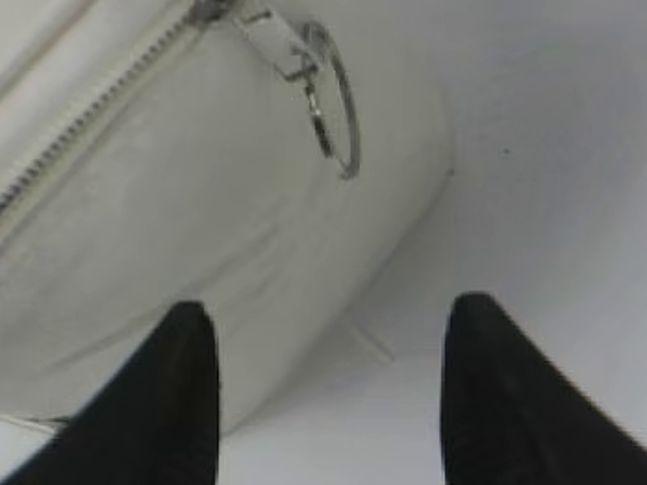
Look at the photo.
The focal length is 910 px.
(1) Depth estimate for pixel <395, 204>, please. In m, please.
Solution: In this image, the depth of pixel <395, 204> is roughly 0.237 m.
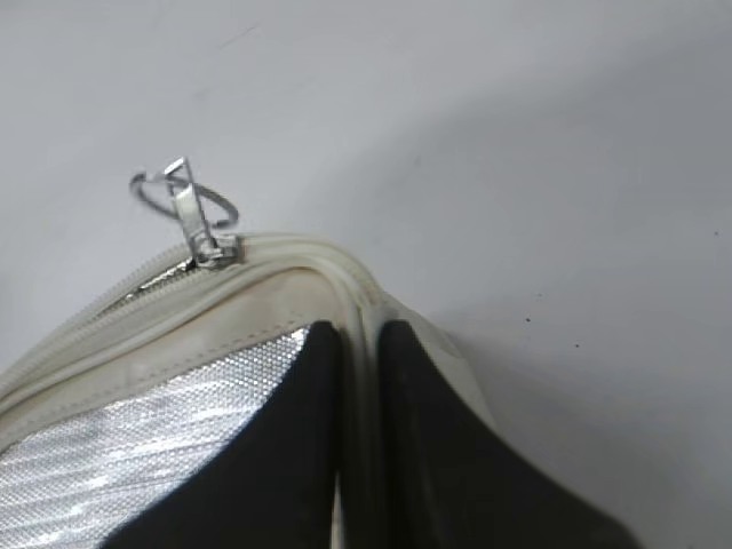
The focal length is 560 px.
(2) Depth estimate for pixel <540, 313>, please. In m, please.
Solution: In this image, the depth of pixel <540, 313> is roughly 0.227 m.
